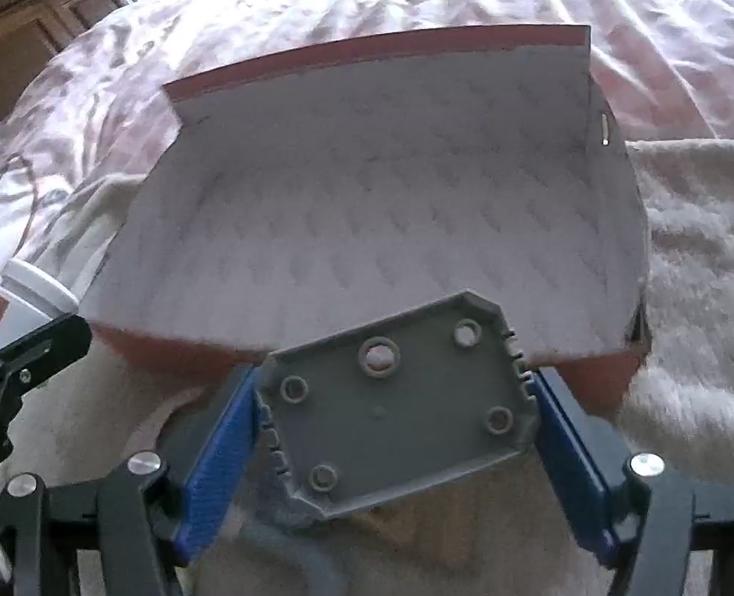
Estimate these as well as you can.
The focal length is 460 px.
pixel x=305, y=396 camera range:
10.9 centimetres
pixel x=499, y=95 range from camera:
22.9 centimetres
d(pixel x=380, y=199, pixel x=305, y=396):
18.4 centimetres
pixel x=280, y=119 camera range:
28.0 centimetres
pixel x=271, y=118 observed depth:
28.0 centimetres
est. distance pixel x=573, y=505 to pixel x=280, y=119:
27.5 centimetres
pixel x=573, y=505 camera distance:
7.8 centimetres
